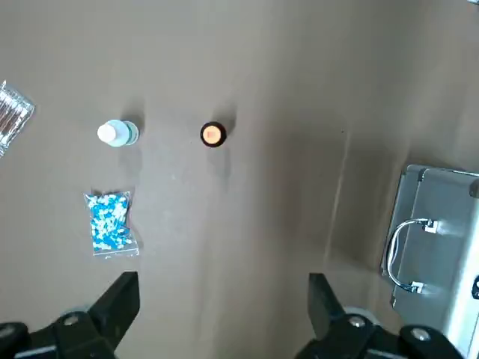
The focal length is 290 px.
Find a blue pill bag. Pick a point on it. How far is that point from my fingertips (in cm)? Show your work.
Where the fingertips would meet: at (225, 277), depth ≈ 15.6 cm
Blue pill bag: at (112, 237), depth ≈ 58.6 cm
Ahead = object depth − fingertip depth = 58.6 − 15.6 = 43.0 cm
Right of the fingertips ≈ -25.1 cm
Down from the fingertips ≈ 5.9 cm
Distance = √(ahead² + right² + down²) = √(43.0² + (-25.1)² + 5.9²) = 50.1 cm
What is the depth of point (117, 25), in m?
0.525
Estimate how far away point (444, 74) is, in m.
0.562
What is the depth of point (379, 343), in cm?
9.1
